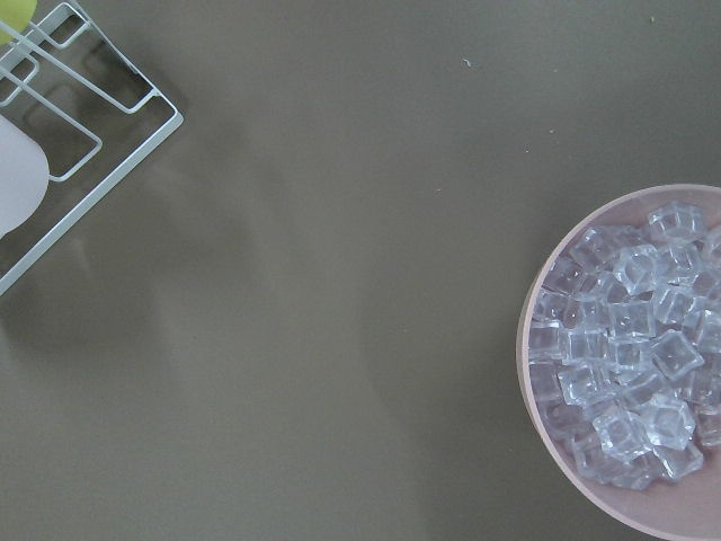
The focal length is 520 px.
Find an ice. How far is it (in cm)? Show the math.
Pixel: (667, 419)
Endpoints: (658, 445), (674, 397)
Size in pixels = sqrt((674 - 658)^2 + (445 - 397)^2) = 51 px
True size: about 3.1 cm
Distance from the camera = focal length * true size / size in pixels = 520 * 3.1 / 51 = 31.6 cm
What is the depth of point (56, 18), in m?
0.401
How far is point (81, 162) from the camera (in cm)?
39.1
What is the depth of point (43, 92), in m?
0.401
